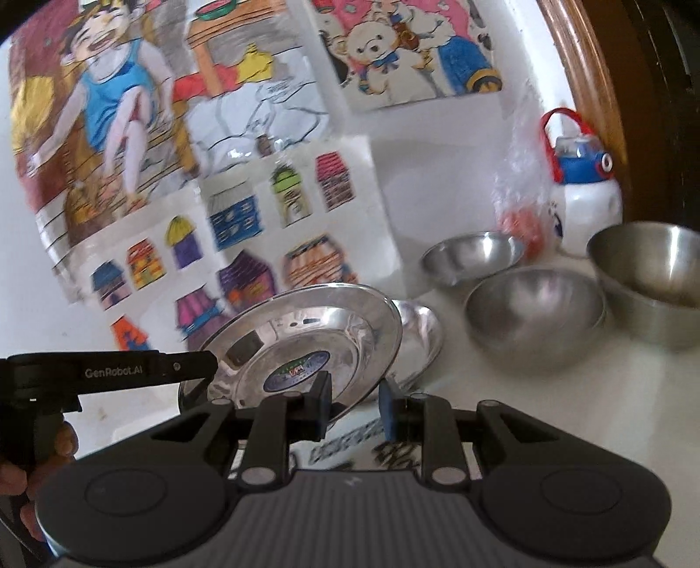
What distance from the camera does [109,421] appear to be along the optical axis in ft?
1.120

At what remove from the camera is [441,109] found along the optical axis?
1.174ft

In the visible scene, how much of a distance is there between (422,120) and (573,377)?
1.106 ft

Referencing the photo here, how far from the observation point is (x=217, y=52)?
0.253 m

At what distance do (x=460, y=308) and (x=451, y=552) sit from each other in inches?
13.66

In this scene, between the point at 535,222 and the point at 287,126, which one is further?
the point at 535,222

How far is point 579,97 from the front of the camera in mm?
323

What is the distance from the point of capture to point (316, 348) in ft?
0.675

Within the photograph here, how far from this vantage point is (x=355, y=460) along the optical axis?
8.95 inches

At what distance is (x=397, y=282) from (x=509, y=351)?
207 mm

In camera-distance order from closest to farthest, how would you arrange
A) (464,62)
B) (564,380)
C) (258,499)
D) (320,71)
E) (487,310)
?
(258,499) < (564,380) < (487,310) < (320,71) < (464,62)

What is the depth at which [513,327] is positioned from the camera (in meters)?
0.263

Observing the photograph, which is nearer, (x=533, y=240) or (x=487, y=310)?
(x=487, y=310)

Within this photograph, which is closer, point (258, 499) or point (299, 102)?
point (258, 499)

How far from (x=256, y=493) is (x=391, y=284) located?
362mm

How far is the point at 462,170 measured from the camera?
1.296ft

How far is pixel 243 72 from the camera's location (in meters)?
0.273

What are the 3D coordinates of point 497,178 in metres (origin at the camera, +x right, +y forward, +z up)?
(0.188, 0.374, 0.165)

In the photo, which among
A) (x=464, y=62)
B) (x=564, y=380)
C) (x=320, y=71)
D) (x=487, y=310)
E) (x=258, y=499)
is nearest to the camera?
(x=258, y=499)

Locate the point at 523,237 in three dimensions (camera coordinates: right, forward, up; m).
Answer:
(0.218, 0.371, 0.085)

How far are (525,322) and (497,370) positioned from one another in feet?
0.167

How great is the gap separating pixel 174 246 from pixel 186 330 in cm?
10.0

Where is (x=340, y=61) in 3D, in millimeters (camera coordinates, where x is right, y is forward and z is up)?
(-17, 300, 282)
